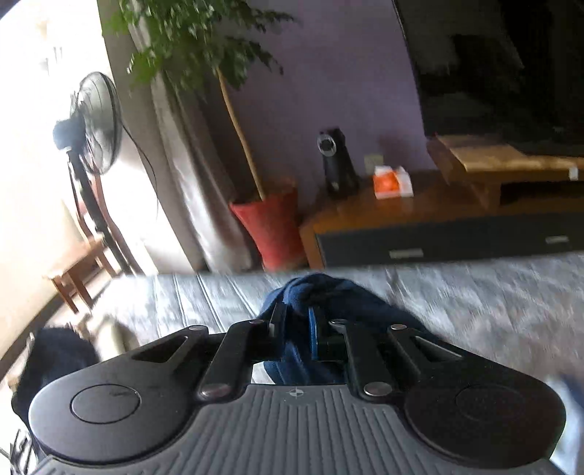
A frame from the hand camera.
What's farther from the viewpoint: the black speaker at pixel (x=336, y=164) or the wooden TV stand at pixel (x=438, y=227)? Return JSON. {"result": "black speaker"}
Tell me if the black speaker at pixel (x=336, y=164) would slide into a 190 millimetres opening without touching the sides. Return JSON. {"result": true}
